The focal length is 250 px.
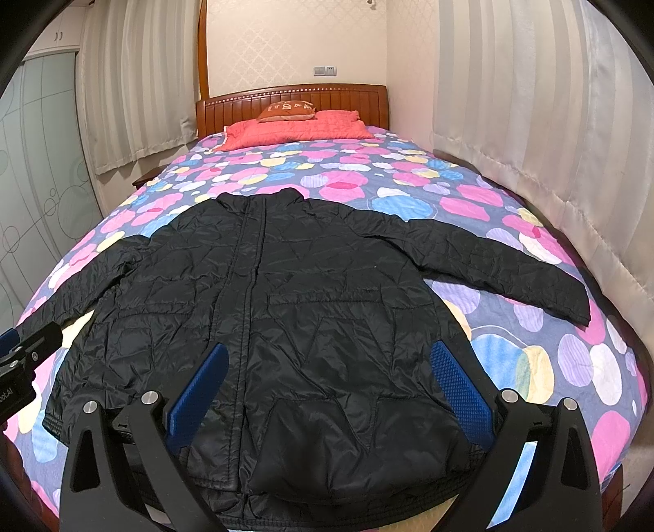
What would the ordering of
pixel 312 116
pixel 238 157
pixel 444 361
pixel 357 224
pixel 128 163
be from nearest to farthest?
1. pixel 444 361
2. pixel 357 224
3. pixel 238 157
4. pixel 312 116
5. pixel 128 163

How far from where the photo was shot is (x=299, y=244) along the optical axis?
38.9 centimetres

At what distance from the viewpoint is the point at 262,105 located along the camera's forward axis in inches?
57.20

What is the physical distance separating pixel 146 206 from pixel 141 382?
72.1 centimetres

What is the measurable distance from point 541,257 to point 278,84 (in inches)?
74.52

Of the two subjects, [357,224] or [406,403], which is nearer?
[406,403]

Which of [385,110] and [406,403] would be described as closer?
[406,403]

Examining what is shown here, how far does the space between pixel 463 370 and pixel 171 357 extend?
0.259 m

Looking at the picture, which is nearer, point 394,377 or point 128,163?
point 394,377

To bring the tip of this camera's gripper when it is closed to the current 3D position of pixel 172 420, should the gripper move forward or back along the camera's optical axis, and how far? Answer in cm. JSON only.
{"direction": "back", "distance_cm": 7.3}

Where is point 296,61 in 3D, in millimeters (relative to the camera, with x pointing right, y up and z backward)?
(-246, 1552, -1317)

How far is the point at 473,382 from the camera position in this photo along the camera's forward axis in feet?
0.241

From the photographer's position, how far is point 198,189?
70.9 centimetres

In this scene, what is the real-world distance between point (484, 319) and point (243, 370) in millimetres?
298

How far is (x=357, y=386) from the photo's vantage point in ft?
0.670

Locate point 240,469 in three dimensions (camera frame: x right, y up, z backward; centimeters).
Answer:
(-6.7, -14.4, -13.6)

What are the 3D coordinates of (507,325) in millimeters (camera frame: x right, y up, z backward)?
(241, -67, -276)

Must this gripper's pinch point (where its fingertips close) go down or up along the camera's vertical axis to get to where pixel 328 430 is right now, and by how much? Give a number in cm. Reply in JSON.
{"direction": "down", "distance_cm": 8.3}

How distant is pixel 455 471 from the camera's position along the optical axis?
13.1 centimetres

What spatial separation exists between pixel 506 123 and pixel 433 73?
0.608 metres

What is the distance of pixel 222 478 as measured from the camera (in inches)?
5.04

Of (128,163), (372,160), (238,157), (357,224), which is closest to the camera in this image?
(357,224)

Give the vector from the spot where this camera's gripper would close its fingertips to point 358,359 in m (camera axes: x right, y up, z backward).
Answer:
(0.025, -0.042, -0.096)

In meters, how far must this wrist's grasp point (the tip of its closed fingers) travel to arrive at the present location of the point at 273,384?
0.106

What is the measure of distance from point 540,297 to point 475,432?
357 millimetres

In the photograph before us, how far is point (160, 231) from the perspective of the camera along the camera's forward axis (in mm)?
429

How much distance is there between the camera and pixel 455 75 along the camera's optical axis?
63.9 cm
